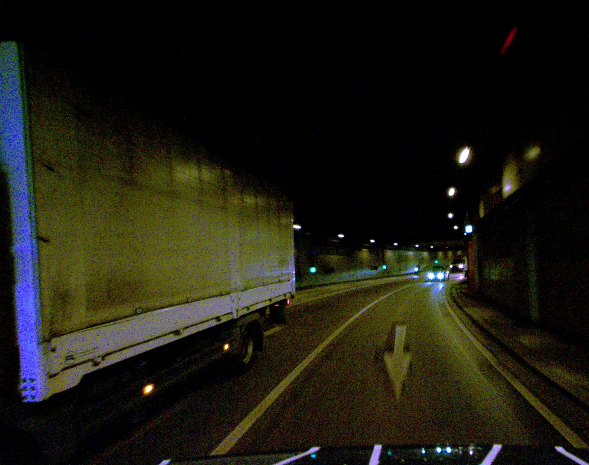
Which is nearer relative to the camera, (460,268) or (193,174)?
(193,174)

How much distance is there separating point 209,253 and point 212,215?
1.45ft

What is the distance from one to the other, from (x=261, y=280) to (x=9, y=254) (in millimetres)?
3449

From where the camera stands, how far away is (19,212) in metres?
2.52

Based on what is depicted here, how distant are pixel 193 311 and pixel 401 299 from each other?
46.6 ft

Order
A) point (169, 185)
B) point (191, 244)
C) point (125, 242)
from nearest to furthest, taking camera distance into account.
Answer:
point (125, 242) < point (169, 185) < point (191, 244)

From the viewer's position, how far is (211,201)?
4.49 m

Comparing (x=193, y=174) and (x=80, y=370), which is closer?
(x=80, y=370)

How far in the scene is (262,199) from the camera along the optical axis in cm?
604

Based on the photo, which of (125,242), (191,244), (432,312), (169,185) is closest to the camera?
(125,242)

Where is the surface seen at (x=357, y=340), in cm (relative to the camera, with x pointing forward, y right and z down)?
(768, 147, 244)

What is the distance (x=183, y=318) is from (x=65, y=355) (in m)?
1.27

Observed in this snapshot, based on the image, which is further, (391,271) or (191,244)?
(391,271)

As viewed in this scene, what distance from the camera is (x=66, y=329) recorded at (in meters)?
2.62

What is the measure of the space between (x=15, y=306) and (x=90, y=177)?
3.08ft

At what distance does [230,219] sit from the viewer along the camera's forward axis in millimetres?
4893

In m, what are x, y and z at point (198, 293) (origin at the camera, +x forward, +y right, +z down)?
(4.09, -0.96, 0.66)

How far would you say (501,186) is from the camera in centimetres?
1004

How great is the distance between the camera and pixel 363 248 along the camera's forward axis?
40.9 m

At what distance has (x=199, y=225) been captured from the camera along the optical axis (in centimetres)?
419

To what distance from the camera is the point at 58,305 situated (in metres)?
2.59

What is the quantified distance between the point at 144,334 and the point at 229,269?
5.25 ft

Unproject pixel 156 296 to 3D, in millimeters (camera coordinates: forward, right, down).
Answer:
(3451, -1149, 579)
